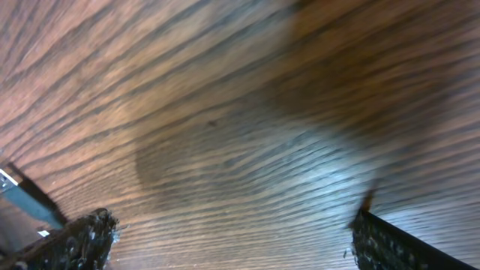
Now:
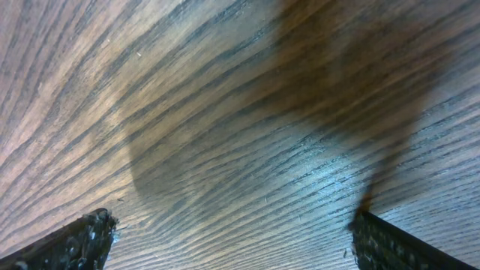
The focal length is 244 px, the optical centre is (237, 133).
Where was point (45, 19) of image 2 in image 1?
out of view
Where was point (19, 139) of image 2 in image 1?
[83, 11]
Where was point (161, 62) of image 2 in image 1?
out of view
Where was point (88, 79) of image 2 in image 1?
out of view
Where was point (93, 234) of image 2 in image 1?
on the gripper
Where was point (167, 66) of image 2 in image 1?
out of view
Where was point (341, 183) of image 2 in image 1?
moved
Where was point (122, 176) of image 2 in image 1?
[233, 85]
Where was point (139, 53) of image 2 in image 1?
out of view
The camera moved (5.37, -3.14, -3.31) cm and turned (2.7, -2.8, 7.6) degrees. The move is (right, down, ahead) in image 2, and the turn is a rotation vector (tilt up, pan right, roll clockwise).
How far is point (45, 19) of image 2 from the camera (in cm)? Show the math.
In image 1: out of view, so can't triangulate
Estimated depth ≈ 7.9 cm
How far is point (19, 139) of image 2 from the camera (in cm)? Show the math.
In image 1: (83, 11)
Lens distortion: small
Without the rotation = (83, 11) rotated by (-2.7, 2.8, -7.6) degrees = (89, 48)
Disparity in y = 48 - 139 = -91 px
Pixels from centre = 48 - 133 = -85 px
Depth = (focal length × move down - pixels from centre × move ahead) / disparity = (244 × (-3.14) - (-85) × (-3.31)) / (-91) = (-766.16 - 281.35) / (-91) = -1047.51 / (-91) = 11.5 cm
